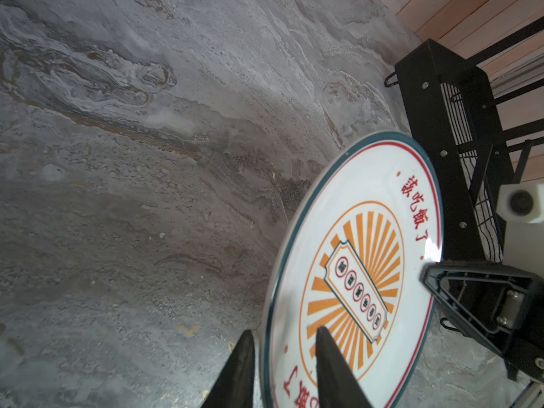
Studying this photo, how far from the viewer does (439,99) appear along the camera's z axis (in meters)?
0.30

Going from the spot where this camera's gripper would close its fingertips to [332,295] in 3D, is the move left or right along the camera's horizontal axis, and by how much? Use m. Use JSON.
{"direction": "right", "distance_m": 0.028}

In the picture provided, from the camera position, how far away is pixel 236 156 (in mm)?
214

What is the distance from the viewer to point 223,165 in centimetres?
20.6

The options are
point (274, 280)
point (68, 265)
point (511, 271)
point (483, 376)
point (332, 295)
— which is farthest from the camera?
point (483, 376)

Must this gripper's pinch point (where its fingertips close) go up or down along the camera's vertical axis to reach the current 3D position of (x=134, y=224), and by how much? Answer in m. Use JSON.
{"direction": "up", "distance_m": 0.040}

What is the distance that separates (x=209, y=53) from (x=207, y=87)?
3.3 centimetres

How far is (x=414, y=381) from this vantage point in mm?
280

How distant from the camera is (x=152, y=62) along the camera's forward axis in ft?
0.63

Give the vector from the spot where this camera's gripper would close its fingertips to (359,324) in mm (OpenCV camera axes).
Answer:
(53, 20, 53)

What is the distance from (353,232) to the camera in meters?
0.13

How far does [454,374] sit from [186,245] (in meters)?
0.44

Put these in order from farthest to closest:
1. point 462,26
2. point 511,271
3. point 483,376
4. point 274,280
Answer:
point 462,26 → point 483,376 → point 511,271 → point 274,280

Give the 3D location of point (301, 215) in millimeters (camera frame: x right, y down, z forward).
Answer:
(11, 4, 88)

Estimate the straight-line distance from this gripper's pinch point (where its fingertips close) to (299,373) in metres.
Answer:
0.02

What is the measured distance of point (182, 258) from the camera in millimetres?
176

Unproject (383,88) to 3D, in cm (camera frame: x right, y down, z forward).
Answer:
(18.0, -17.4, 36.5)

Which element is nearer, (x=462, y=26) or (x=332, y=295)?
(x=332, y=295)

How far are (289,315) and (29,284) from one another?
0.491ft

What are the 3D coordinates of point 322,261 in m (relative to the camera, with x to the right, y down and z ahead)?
(0.025, 0.027, 0.111)

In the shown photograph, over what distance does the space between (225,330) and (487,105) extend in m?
0.63

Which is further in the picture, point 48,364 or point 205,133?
point 205,133

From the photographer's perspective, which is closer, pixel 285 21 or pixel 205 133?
pixel 205 133

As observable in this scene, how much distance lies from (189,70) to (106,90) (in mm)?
65

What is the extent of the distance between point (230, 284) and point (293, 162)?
0.429 feet

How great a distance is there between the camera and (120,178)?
0.17m

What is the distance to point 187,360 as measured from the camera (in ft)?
0.54
